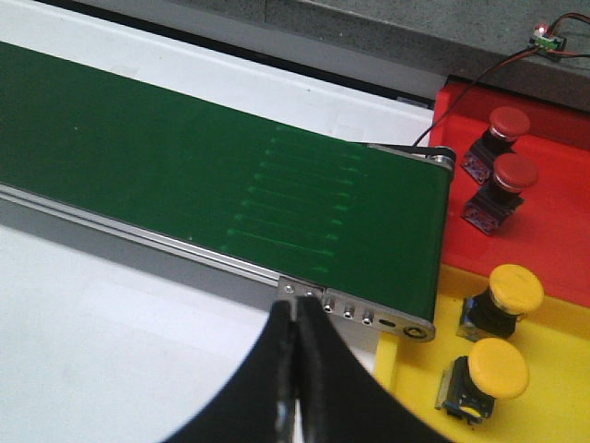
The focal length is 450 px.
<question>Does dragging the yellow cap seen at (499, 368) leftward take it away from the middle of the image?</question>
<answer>No.</answer>
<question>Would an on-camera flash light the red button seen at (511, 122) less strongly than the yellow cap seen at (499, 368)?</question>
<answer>Yes.</answer>
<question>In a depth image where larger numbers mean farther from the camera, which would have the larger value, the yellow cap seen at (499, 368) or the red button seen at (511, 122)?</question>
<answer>The red button.</answer>
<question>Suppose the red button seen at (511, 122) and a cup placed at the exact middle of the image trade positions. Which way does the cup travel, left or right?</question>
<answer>Right.</answer>
